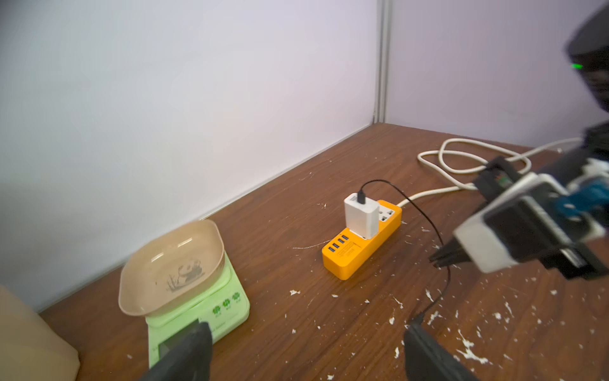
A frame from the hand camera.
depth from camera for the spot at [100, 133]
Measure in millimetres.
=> 373 mm.
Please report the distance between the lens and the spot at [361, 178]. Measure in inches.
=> 20.5 in.
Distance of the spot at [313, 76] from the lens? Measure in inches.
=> 23.1 in.
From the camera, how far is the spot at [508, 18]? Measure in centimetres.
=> 44.8 cm.
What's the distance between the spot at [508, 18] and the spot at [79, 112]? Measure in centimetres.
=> 83.0 cm.
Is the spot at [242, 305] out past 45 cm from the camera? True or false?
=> False.
